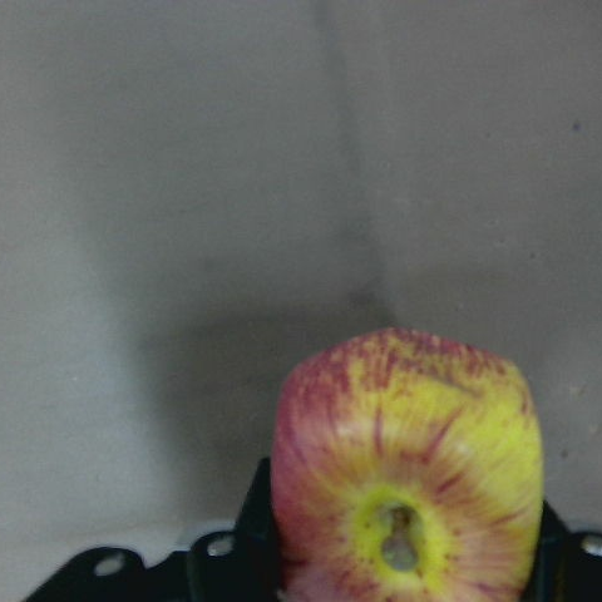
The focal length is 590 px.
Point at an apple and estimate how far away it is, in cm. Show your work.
Pixel: (406, 450)
Endpoints: (271, 464), (541, 464)
Apparent size = 541 - 271 = 270 px
True size ~ 5.7 cm
Distance = focal length * true size / apparent size = 590 * 5.7 / 270 = 12.5 cm
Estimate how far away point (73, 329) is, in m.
0.18
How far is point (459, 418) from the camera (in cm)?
12.1
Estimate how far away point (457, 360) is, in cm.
13.3
